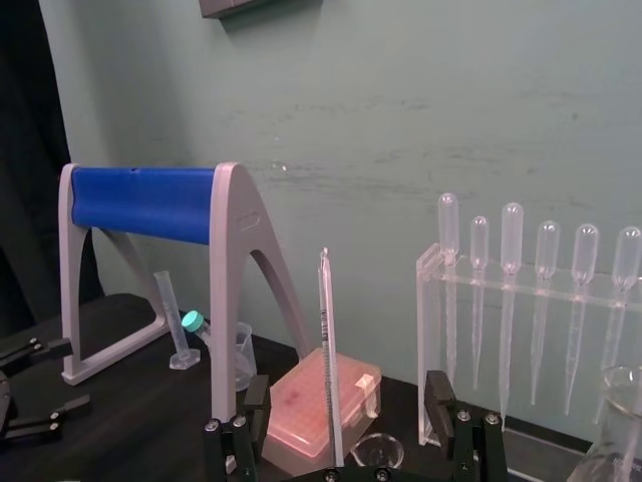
Q: What's the camera-distance offset of the spot at (4, 334) beyond the spot at (599, 176)? Answer in millimetres. Leave out the unit.
A: 345
Q: How far apart are the spot at (516, 336) and the spot at (4, 334) in real space, point to point? Answer in millimetres. Leave out the unit.
A: 1015
Q: How far is the spot at (24, 220) to the spot at (599, 176)? Answer in millimetres. Leave out the unit.
A: 970
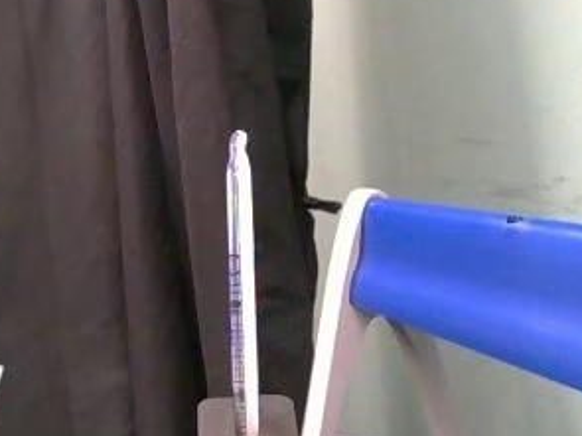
Q: What's the camera-distance offset of the spot at (77, 113) beyond the spot at (210, 184)? Answer in millimetres. Leave out the unit.
A: 199
Q: How far apart are the spot at (125, 180) and the spot at (210, 184) in real space, point to point? Answer in millimetres. Leave out the unit.
A: 159
Q: How far is the spot at (577, 75) to the spot at (115, 54)? Answer in millimetres. Leave out the unit.
A: 549
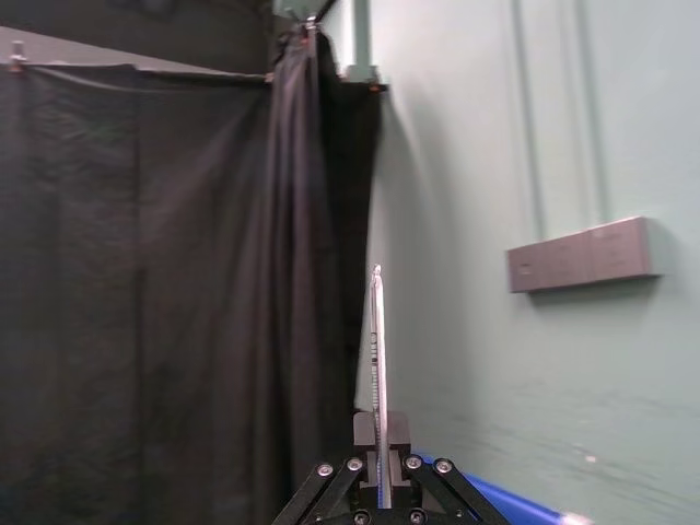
Q: What's the camera-distance offset of the spot at (58, 73) beyond the spot at (583, 61)? Answer in millimetres. Leave out the unit.
A: 424
Q: How far apart are the spot at (478, 53) and the spot at (58, 73) in real space, point to point? Answer in millimetres. Leave out the unit.
A: 1114
Q: How far is the spot at (583, 61) to the spot at (48, 403)? Answer in millimetres. Leave out the unit.
A: 1373
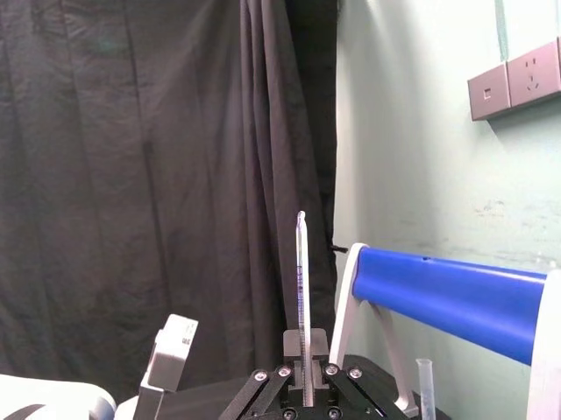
Q: What's the camera-distance offset of the spot at (31, 129) beyond the spot at (415, 14)? Answer in millimetres. Leave out the unit.
A: 203
Q: How far apart are the spot at (133, 342) and the spot at (415, 14) in real space, point to point? Answer in millimetres. Leave out the unit.
A: 1260
Q: How far is the spot at (83, 82) to the spot at (31, 129)? Answer in millimetres. Leave out the unit.
A: 221
